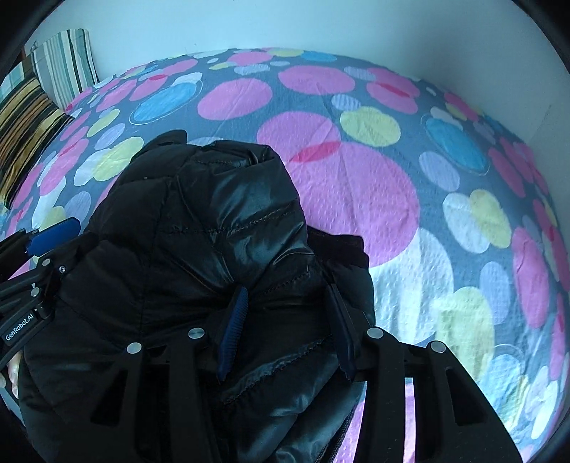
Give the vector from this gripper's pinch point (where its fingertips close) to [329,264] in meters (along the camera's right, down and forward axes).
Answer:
(0.024, -0.021, 0.002)

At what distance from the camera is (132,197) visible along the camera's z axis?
0.345ft

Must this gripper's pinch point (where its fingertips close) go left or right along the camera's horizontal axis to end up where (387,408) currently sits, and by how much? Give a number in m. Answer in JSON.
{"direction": "right", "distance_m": 0.024}

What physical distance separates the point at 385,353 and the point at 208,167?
12.1cm

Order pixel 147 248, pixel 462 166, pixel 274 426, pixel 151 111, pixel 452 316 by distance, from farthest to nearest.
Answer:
1. pixel 151 111
2. pixel 462 166
3. pixel 452 316
4. pixel 147 248
5. pixel 274 426

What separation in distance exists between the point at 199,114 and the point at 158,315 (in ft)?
1.079

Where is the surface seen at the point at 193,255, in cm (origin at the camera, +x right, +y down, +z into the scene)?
(-4.8, 0.8, 10.4)

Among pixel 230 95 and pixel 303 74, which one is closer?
pixel 230 95

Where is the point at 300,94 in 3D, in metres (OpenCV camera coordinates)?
(0.020, -0.249, 0.319)

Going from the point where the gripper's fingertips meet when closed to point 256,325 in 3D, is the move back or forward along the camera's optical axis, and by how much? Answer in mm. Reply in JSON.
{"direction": "back", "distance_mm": 22}

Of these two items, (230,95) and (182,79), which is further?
(182,79)

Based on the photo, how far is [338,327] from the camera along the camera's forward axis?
88 millimetres

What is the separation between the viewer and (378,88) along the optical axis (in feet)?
1.144

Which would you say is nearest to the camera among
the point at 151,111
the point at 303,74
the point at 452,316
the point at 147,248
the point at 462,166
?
the point at 147,248

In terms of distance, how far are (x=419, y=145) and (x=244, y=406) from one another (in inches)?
14.65

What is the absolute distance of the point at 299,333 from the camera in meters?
0.104

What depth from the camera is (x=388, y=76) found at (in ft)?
1.284

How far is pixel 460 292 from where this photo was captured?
17.1 centimetres

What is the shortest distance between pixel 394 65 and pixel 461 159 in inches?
15.46

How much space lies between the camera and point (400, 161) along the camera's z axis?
0.253m

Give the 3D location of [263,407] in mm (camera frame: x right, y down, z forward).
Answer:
(-12, 78, 79)

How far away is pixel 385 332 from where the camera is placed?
0.241 ft

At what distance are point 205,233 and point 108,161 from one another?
32.2 centimetres

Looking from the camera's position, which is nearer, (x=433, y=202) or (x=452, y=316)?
(x=452, y=316)

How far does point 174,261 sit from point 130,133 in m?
0.360

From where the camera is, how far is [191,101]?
319 millimetres

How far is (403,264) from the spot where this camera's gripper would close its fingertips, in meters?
0.124
